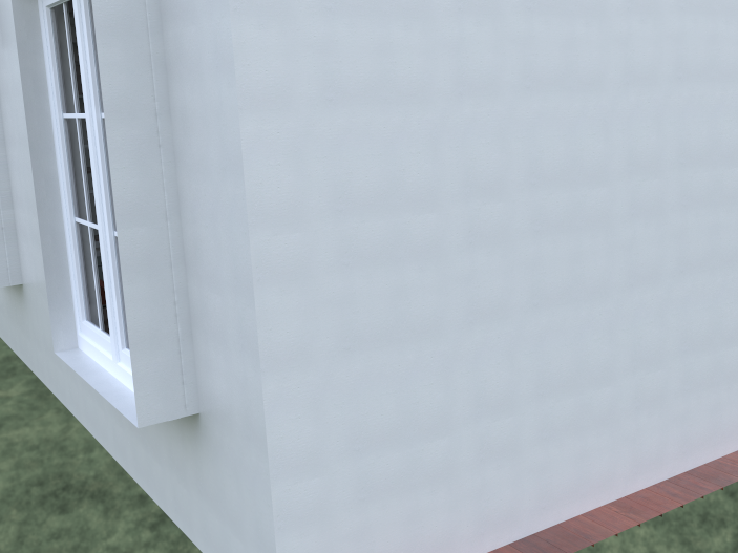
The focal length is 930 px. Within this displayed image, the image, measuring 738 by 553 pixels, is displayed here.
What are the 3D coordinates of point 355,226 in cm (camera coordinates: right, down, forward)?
(-5, -19, 349)

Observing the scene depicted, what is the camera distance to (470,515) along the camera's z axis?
13.1 feet

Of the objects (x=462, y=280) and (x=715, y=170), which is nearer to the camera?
(x=462, y=280)

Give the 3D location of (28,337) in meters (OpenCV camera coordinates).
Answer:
(-2.59, 0.46, 7.33)

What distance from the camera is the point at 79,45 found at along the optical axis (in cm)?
431

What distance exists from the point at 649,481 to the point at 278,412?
2.09 m

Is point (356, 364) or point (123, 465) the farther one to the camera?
point (123, 465)

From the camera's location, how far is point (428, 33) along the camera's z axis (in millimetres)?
3536

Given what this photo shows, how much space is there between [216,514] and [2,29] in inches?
160

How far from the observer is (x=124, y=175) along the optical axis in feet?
12.3

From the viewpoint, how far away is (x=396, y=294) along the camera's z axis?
3631 millimetres

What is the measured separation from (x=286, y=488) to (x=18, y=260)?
14.6 ft

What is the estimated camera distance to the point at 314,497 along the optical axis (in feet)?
11.7

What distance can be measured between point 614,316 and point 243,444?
1.79m

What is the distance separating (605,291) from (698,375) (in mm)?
837

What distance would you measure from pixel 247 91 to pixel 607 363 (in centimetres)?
214

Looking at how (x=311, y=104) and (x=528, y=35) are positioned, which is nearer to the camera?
(x=311, y=104)

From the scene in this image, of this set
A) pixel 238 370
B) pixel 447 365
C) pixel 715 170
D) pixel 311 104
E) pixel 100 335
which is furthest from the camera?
pixel 100 335

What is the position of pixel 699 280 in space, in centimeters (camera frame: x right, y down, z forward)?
(165, 2, 454)

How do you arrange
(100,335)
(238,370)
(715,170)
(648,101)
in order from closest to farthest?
(238,370), (648,101), (715,170), (100,335)

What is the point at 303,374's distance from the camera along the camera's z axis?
11.4ft

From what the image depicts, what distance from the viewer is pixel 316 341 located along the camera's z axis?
3.48 metres

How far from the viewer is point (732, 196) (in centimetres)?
458
